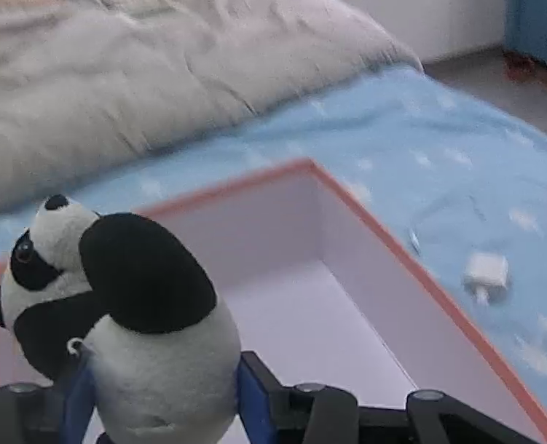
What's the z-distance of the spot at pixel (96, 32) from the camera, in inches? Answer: approximately 37.7 in
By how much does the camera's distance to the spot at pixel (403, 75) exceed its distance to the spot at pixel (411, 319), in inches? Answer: approximately 19.4 in
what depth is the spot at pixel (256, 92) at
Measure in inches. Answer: approximately 31.1 in
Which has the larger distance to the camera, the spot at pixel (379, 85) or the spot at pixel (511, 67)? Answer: the spot at pixel (511, 67)
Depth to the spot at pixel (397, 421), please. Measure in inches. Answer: approximately 3.6 in
